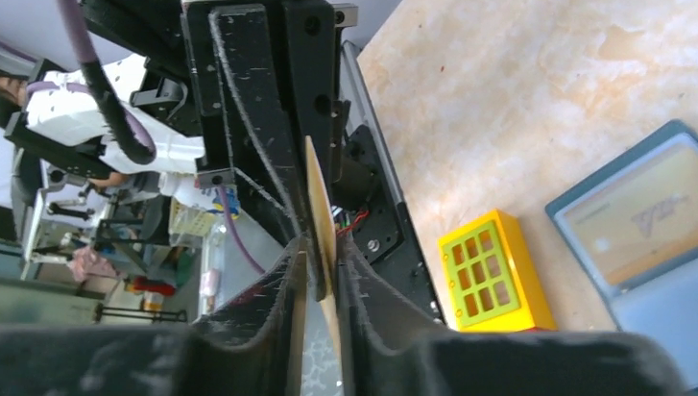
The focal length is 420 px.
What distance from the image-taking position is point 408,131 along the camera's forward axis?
1.680 feet

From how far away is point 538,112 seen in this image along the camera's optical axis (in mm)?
373

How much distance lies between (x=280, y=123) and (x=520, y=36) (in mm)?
336

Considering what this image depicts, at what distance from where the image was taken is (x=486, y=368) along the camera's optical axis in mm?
32

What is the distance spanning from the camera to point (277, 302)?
8.7 cm

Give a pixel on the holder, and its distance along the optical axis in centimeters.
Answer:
[685, 282], 24.8 centimeters

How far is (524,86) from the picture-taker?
1.286 feet

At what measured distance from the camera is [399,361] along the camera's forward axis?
0.04 m

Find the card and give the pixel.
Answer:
[317, 210]

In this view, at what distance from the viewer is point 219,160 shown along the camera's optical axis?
0.21m

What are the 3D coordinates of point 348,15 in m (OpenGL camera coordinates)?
(-0.001, 0.085, -0.192)

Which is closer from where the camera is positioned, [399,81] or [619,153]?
[619,153]

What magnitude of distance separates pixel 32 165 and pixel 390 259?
553mm

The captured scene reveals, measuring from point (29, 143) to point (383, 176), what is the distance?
15.19 inches

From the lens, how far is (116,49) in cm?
61.6

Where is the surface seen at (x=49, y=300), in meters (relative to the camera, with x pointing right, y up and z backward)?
(-2.746, -0.937, -3.685)

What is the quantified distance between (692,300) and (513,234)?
12.0cm

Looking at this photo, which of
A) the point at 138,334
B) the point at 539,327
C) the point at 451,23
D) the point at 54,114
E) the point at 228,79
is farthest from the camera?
the point at 451,23

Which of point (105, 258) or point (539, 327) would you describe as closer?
point (539, 327)
